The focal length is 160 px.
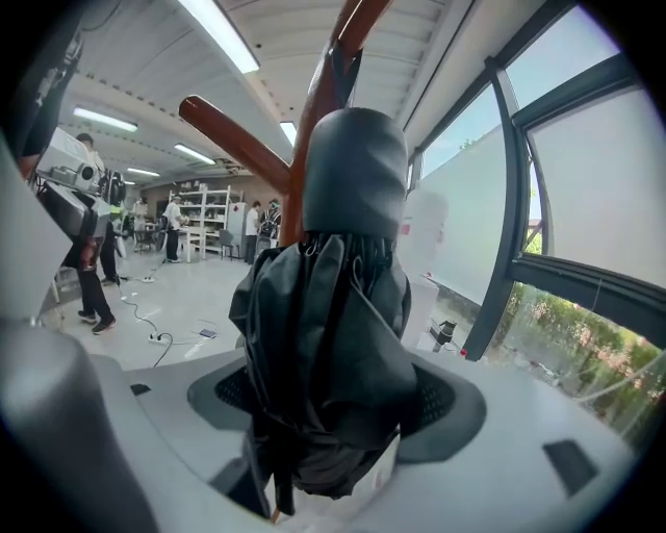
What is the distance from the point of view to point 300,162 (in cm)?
9.5

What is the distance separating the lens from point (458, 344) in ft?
2.75

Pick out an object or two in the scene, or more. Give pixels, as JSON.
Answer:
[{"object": "folded umbrella", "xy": [334, 343]}]

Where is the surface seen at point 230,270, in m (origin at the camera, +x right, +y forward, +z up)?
(-2.046, 2.801, -0.051)

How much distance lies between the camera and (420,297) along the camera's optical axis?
772 mm

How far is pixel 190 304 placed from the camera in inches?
56.59

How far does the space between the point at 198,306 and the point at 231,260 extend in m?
2.35

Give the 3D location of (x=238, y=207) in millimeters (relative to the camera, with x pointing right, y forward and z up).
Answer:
(-2437, 3551, 1542)

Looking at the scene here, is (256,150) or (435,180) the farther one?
(435,180)

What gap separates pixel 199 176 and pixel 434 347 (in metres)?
6.58

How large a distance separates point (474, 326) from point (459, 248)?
672 millimetres

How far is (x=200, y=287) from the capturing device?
186.3 cm

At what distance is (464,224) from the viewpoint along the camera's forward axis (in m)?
1.03

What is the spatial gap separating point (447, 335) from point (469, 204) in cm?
100.5

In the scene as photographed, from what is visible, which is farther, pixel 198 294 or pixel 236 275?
pixel 236 275

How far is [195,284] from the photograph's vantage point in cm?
191.1

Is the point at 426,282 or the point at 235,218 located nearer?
the point at 426,282

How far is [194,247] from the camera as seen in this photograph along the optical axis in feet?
10.59
